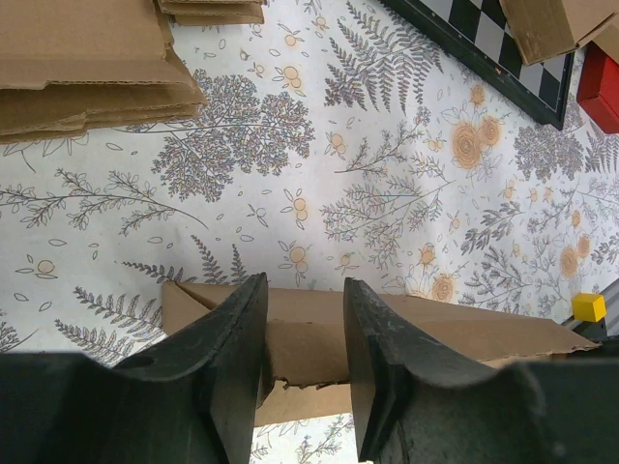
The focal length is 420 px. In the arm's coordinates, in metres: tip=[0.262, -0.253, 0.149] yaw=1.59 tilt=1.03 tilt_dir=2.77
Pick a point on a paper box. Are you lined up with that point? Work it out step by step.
Paper box: at (496, 337)
Where the gripper would land if it went straight down: (197, 273)
Error right in the image ≈ 0.119 m
Error up in the image ≈ -0.031 m
Image right, in the arm's axes = (cos(yaw), sin(yaw)) = (cos(1.59), sin(1.59)) = (-0.019, 1.000)
Image up, in the arm's axes = (-sin(yaw), cos(yaw)) = (-1.000, -0.019)
Move = error right × image right + error up × image up = 0.119 × (-0.019, 1.000) + (-0.031) × (-1.000, -0.019) = (0.029, 0.120) m
Target = tip + move = (0.262, -0.253) + (0.029, 0.120) = (0.291, -0.133) m
Distance to move = √(0.029² + 0.120²) = 0.123 m
Lined up (within 0.02 m)? 0.123 ≥ 0.02, so no
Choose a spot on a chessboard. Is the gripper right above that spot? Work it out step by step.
Chessboard: at (462, 23)
Where the gripper would land if it went straight down: (197, 273)
Error right in the image ≈ 0.226 m
Error up in the image ≈ 0.219 m
Image right, in the arm's axes = (cos(yaw), sin(yaw)) = (cos(1.59), sin(1.59)) = (-0.019, 1.000)
Image up, in the arm's axes = (-sin(yaw), cos(yaw)) = (-1.000, -0.019)
Move = error right × image right + error up × image up = 0.226 × (-0.019, 1.000) + 0.219 × (-1.000, -0.019) = (-0.223, 0.222) m
Target = tip + move = (0.262, -0.253) + (-0.223, 0.222) = (0.039, -0.031) m
Distance to move = √((-0.223)² + 0.222²) = 0.315 m
Lined up (within 0.02 m)? 0.315 ≥ 0.02, so no
